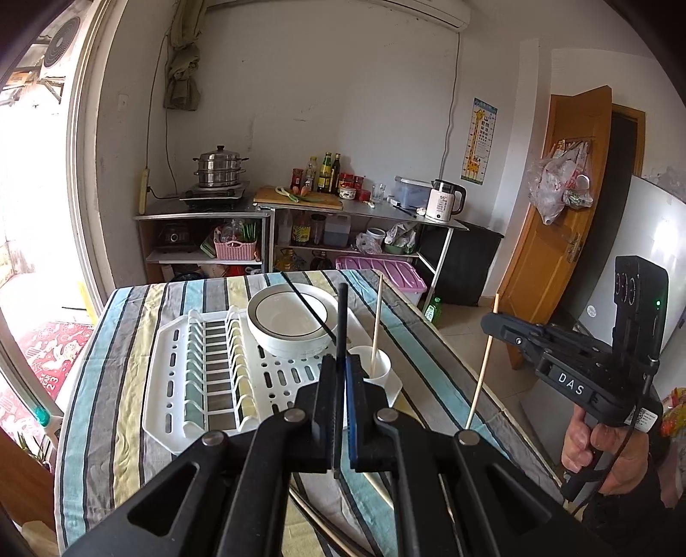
closest to cam between the white dish rack seen at (172, 384) and the point at (257, 102)? -> the white dish rack seen at (172, 384)
The point at (224, 243) nearer to the lens than the point at (477, 226)? -> yes
Please compute the straight-line distance between the point at (257, 102) and the white dish rack seen at (172, 384). No need to be exact. -> about 1.6 meters
I'd like the distance from the camera to the point at (149, 182). No need to be exact. -> about 1.0 meters
